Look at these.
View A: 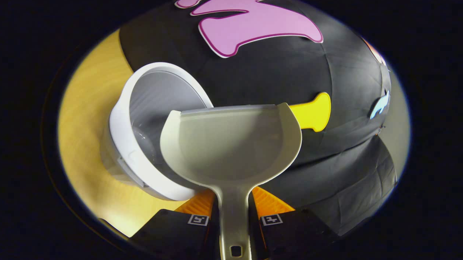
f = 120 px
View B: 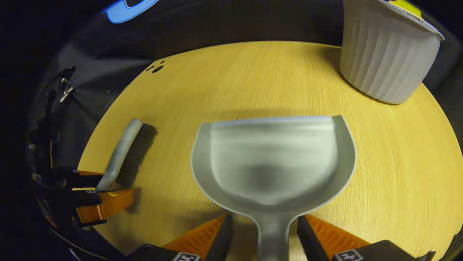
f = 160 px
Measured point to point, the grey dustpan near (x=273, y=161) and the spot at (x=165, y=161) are 176 millimeters apart.
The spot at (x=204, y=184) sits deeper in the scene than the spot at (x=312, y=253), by 94 millimeters.
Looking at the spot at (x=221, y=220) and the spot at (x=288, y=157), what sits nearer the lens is the spot at (x=221, y=220).
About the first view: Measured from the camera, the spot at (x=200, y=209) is 76 millimeters away.
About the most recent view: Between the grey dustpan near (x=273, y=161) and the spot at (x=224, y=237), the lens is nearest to the spot at (x=224, y=237).
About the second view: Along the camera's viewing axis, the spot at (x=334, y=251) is 54 millimeters out.
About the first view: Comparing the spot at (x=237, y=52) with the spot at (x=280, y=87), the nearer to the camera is the spot at (x=237, y=52).
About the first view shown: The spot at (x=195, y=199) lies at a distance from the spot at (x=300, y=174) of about 626 millimeters.
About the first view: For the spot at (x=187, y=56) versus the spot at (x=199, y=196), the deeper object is the spot at (x=187, y=56).
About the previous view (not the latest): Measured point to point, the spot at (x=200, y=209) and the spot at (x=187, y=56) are 348 millimeters apart.
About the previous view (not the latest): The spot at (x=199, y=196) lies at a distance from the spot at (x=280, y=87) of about 315 millimeters.
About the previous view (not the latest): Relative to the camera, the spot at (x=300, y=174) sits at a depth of 524 millimeters.
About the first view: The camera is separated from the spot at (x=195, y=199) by 95 millimeters.
